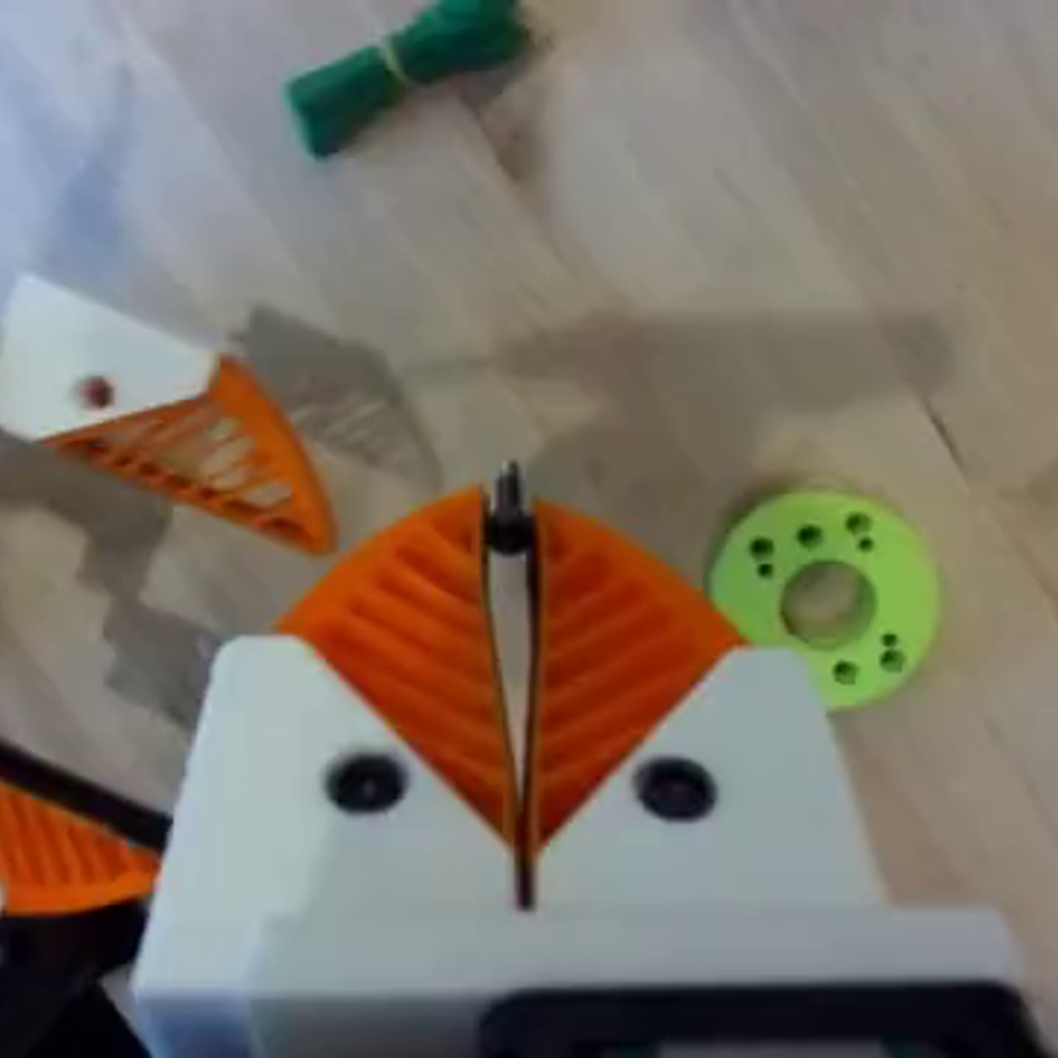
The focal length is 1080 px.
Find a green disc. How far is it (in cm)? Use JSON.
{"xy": [821, 539], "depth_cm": 42.4}
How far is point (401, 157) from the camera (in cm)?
43.4
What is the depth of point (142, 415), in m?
0.277
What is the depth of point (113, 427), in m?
0.278
